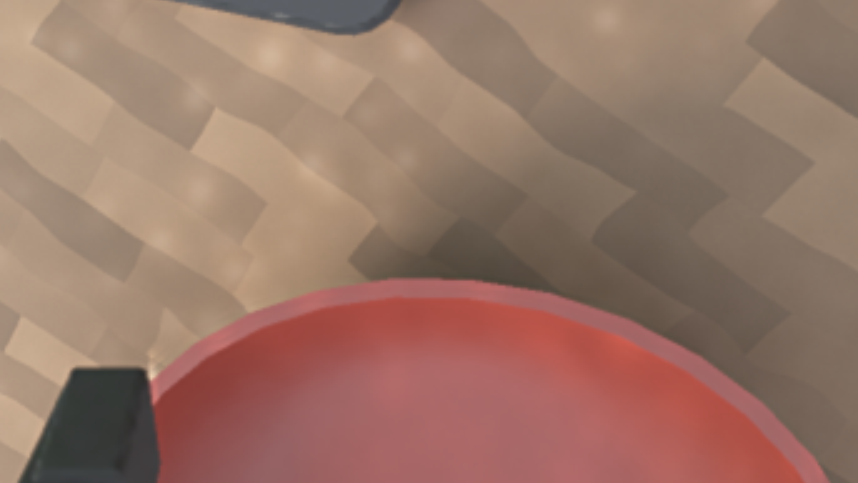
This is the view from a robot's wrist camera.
(1) Up or down from the gripper's aim in the wrist cam: how far to the surface at (796, 451), in inches?
Solution: down by 1.0
(2) How far do the fingertips need to slide left or right to match up with the surface at (796, 451), in inches?
Solution: right by 1.8
